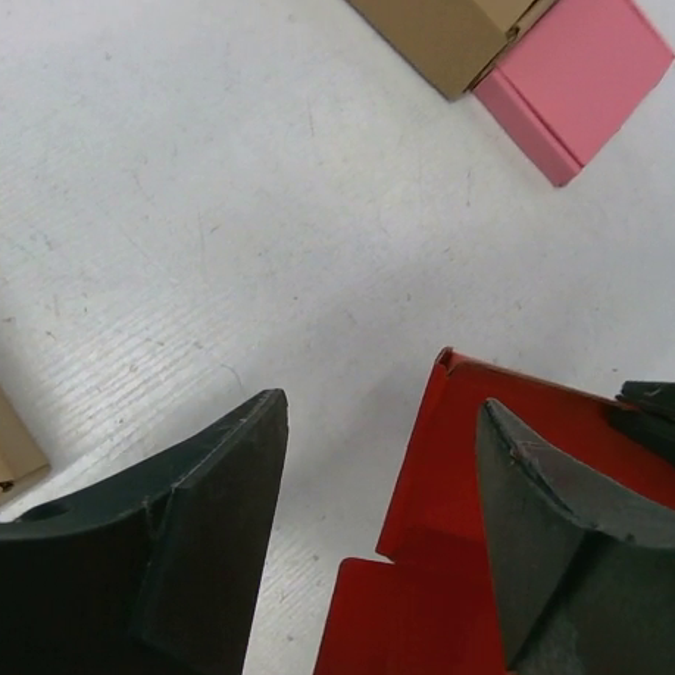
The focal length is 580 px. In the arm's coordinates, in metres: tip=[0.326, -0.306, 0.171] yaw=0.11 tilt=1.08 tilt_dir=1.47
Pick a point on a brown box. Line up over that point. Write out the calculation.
Brown box: pixel (452, 27)
Where the gripper would land: (279, 420)
Offset right in the image ~ 0.073 m
Offset up in the image ~ 0.206 m
Image right, in the arm's axes = (cos(yaw), sin(yaw)) = (cos(0.11), sin(0.11)) = (0.994, 0.110)
Image up, in the arm's axes = (-sin(yaw), cos(yaw)) = (-0.110, 0.994)
Move = offset right * image right + offset up * image up = 0.073 * (0.994, 0.110) + 0.206 * (-0.110, 0.994) = (0.050, 0.213) m
Target = tip + move = (0.326, -0.306) + (0.050, 0.213) = (0.376, -0.093) m
Length of the move = sqrt(0.050**2 + 0.213**2) = 0.219 m
Already lined up (within 0.02 m)? 0.219 >= 0.02, so no
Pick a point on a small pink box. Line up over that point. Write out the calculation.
Small pink box: pixel (563, 91)
Where the gripper would land: (279, 420)
Offset right in the image ~ 0.156 m
Offset up in the image ~ 0.199 m
Image right, in the arm's axes = (cos(yaw), sin(yaw)) = (cos(0.11), sin(0.11)) = (0.994, 0.110)
Image up, in the arm's axes = (-sin(yaw), cos(yaw)) = (-0.110, 0.994)
Move = offset right * image right + offset up * image up = 0.156 * (0.994, 0.110) + 0.199 * (-0.110, 0.994) = (0.133, 0.215) m
Target = tip + move = (0.326, -0.306) + (0.133, 0.215) = (0.459, -0.091) m
Length of the move = sqrt(0.133**2 + 0.215**2) = 0.253 m
Already lined up (within 0.02 m)? 0.253 >= 0.02, so no
